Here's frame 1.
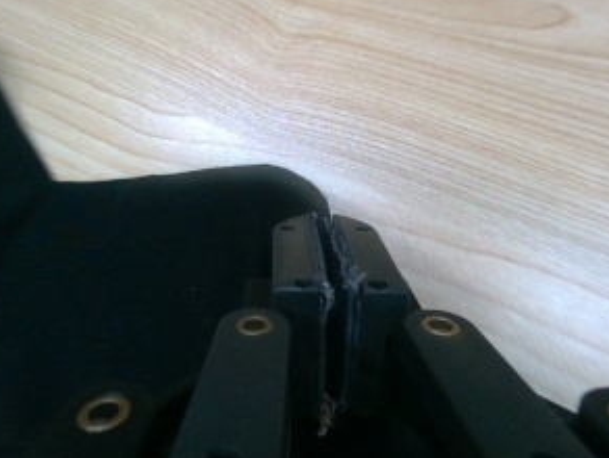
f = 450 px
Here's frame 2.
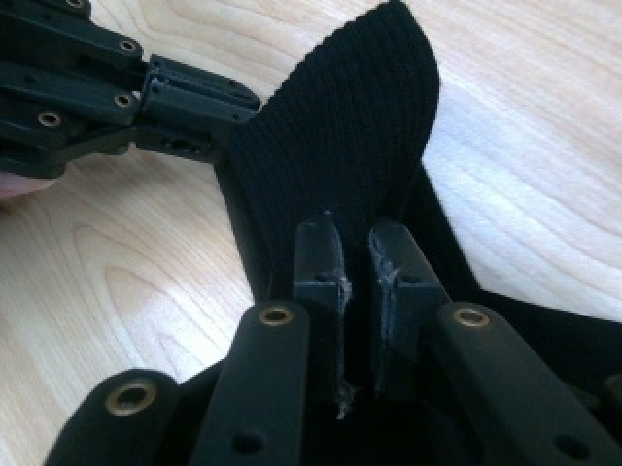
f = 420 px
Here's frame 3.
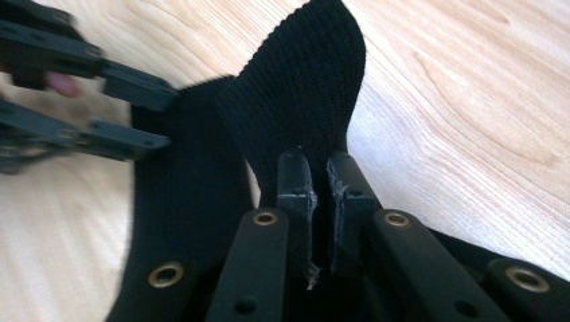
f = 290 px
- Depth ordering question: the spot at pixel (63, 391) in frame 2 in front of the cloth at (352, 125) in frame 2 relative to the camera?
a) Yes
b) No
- b
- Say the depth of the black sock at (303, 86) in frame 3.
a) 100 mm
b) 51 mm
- a
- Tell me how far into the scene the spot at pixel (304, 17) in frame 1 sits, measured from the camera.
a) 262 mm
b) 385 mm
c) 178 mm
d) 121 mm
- c
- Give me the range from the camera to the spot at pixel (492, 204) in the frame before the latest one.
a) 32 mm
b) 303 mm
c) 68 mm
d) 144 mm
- d
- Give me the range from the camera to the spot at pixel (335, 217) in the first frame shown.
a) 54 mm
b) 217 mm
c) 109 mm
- c
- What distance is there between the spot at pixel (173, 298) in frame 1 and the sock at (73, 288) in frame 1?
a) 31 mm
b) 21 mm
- a
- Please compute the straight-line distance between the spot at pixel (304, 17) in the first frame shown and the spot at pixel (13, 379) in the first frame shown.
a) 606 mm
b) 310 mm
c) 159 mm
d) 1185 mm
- c
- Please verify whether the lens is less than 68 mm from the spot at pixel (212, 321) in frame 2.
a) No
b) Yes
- a
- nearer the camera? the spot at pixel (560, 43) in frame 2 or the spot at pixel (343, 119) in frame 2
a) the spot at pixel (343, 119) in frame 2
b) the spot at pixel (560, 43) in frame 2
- a
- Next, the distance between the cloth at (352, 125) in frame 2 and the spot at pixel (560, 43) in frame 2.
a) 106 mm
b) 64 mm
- a
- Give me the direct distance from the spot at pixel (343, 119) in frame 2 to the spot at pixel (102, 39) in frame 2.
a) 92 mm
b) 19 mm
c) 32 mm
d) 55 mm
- a
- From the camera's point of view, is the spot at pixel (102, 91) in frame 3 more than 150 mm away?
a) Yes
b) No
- a
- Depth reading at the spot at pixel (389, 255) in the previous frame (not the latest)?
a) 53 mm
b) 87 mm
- b
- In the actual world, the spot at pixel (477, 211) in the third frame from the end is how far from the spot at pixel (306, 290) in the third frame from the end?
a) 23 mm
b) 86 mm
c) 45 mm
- b
